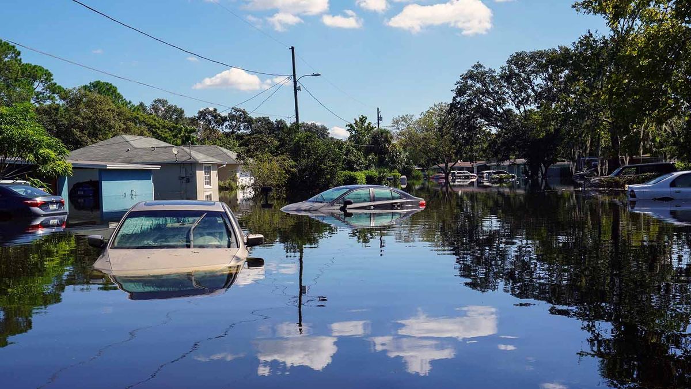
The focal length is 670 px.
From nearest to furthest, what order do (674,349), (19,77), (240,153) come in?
(674,349) → (240,153) → (19,77)

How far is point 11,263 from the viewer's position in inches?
517

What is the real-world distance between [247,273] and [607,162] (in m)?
61.7

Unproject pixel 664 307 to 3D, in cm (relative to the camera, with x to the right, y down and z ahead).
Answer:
(395, 140, 823)

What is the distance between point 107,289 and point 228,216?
215 centimetres

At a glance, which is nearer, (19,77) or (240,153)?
(240,153)

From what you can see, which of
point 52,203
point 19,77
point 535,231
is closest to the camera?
point 535,231

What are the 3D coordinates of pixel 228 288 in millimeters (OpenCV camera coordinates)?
(-1668, 1336, 9477)

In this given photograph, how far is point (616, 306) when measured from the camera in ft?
27.2

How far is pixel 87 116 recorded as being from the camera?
64.2 m

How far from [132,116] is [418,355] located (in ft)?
247

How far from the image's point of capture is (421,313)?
8094mm

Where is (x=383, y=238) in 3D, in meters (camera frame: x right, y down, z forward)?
(0.97, 1.13, 17.16)

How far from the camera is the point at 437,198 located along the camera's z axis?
4172cm

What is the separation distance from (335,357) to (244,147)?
190ft

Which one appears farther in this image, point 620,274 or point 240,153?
point 240,153

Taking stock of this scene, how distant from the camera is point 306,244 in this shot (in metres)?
16.0

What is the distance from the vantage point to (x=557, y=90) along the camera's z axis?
76.3 metres

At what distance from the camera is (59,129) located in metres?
63.1

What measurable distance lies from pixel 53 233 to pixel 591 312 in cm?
1639

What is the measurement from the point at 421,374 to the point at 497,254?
857 cm

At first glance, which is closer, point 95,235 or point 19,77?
point 95,235

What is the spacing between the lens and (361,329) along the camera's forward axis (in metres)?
7.21
